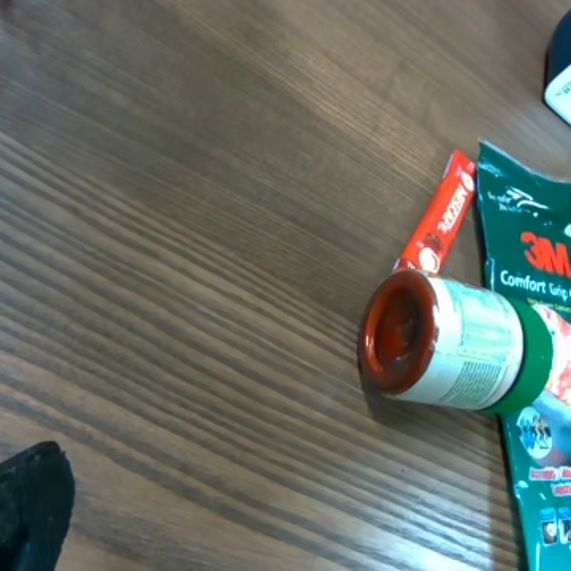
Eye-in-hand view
gripper approach offset of the teal packet: 0.188 metres
the teal packet left or right of hand: right
